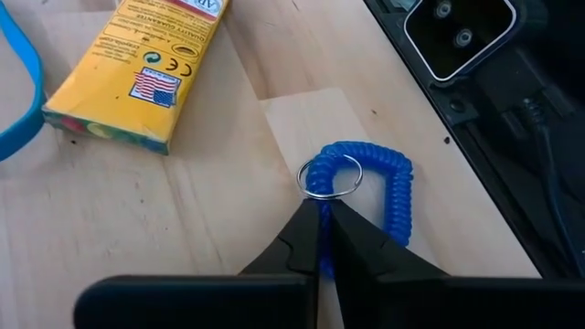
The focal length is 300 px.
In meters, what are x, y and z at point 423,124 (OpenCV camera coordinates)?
(0.056, -0.018, 0.128)

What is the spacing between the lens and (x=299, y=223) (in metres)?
0.084

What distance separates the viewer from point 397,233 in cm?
9.8

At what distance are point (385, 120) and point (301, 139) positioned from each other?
40mm

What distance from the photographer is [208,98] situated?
10.0 centimetres

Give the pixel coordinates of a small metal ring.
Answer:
(303, 179)

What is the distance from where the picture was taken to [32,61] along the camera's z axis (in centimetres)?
8.5

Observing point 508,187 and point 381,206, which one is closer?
point 381,206

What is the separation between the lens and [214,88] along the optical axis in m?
0.102

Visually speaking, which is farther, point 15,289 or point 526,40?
point 526,40

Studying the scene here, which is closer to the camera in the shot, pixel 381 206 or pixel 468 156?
pixel 381 206

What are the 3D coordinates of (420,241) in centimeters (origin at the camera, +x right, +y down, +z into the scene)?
(4.5, 2.7, 10.6)

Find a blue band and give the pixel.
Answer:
(22,82)

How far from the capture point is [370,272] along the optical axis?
60 mm

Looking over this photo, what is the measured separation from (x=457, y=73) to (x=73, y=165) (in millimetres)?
158

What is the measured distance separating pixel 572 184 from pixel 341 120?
112 millimetres

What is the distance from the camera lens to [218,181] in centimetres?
9.0

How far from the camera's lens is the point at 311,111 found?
0.111 meters

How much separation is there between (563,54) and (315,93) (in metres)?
0.100
